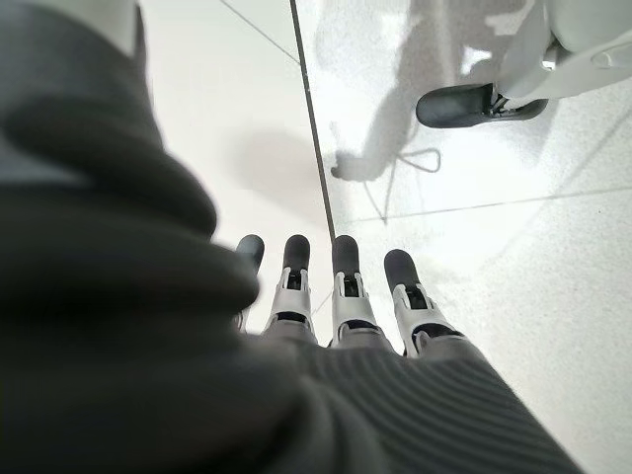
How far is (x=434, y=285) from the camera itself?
564 mm

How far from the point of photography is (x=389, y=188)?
1.826ft

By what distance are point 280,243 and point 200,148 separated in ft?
0.52

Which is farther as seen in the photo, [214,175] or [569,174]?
[569,174]

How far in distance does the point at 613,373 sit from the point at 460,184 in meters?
0.42

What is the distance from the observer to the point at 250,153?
342mm

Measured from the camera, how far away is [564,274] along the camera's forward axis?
1.594 ft

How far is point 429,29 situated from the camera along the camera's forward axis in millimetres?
481

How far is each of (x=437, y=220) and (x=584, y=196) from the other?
21.2 cm

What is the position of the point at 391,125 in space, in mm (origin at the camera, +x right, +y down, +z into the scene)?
(182, -208, 532)

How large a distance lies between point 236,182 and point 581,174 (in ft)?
1.74

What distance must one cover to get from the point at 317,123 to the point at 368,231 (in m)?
0.24

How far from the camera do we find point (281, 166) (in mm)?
406

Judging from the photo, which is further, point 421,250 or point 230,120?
point 421,250

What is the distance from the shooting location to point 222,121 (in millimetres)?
304

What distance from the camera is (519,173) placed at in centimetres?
47.9

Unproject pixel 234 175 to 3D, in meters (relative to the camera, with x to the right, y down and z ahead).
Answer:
(-0.060, -0.069, 0.311)

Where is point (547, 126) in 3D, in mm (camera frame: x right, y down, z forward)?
(400, -178, 454)

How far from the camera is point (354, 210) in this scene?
23.20 inches

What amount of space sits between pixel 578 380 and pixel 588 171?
1.194ft

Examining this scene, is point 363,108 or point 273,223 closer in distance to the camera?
point 273,223
